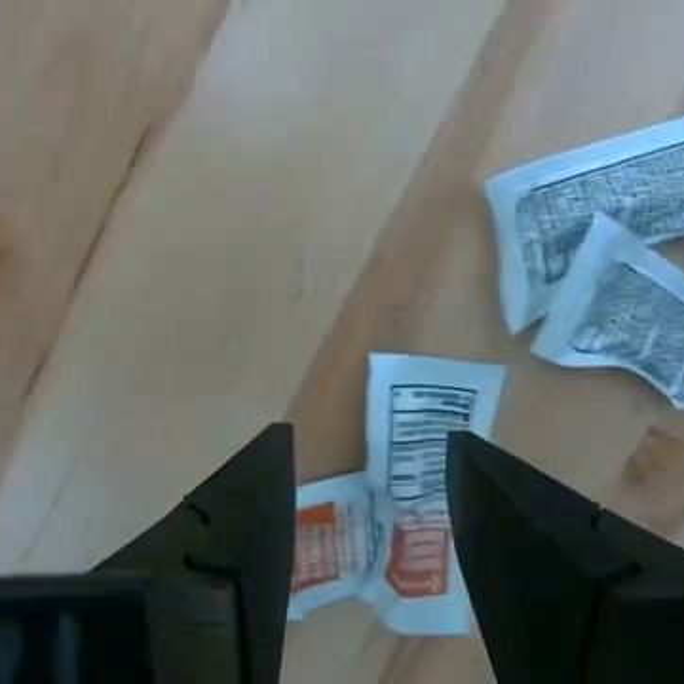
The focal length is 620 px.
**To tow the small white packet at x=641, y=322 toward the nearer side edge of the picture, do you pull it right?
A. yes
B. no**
A

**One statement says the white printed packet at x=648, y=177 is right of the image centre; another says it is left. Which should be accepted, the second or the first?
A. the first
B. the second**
A

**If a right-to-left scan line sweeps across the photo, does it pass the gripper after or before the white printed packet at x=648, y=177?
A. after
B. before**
A

